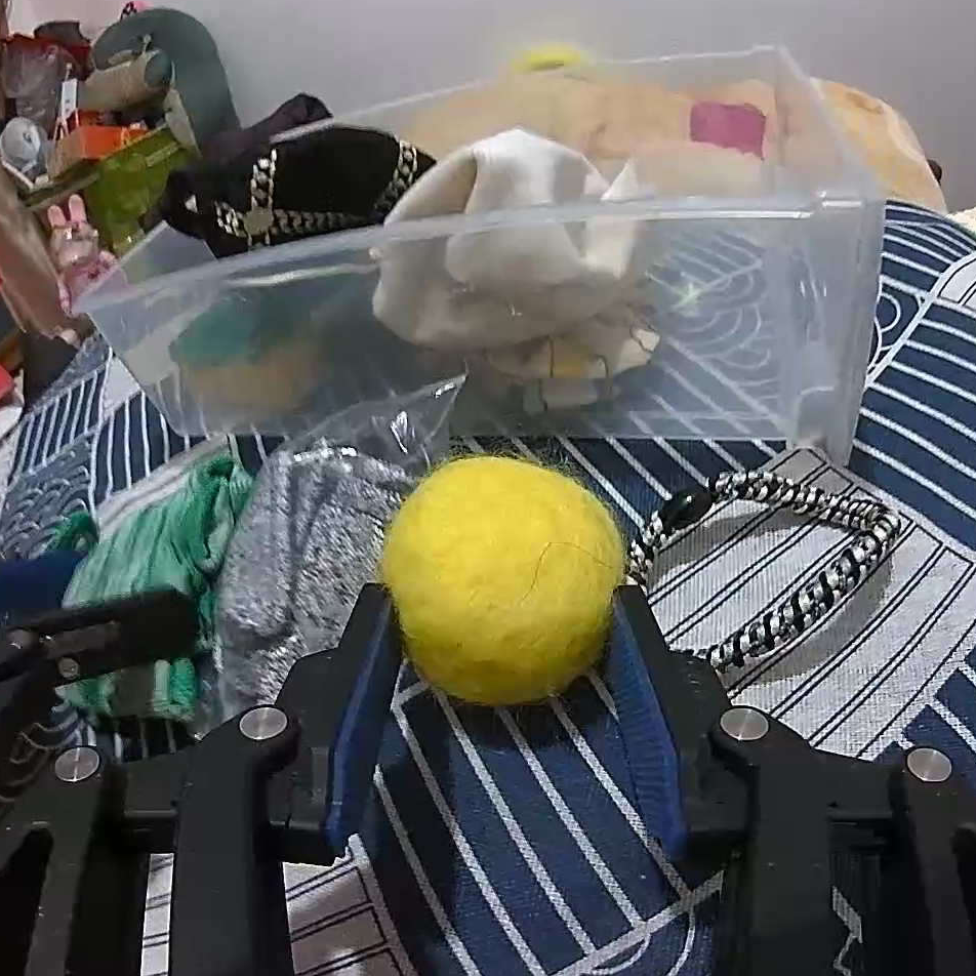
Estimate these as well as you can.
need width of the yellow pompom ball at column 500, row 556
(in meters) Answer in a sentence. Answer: Side to side, the width of the yellow pompom ball at column 500, row 556 is about 0.04 meters.
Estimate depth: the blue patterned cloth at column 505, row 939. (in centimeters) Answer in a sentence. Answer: The z-distance from the camera to the blue patterned cloth at column 505, row 939 is 9 centimeters.
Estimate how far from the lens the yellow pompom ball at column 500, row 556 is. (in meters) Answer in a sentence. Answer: Along the camera's viewing axis, the yellow pompom ball at column 500, row 556 is 0.11 meters out.
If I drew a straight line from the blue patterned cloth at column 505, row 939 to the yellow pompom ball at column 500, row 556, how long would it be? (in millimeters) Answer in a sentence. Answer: Measured point to point, the blue patterned cloth at column 505, row 939 and the yellow pompom ball at column 500, row 556 are 75 millimeters apart.
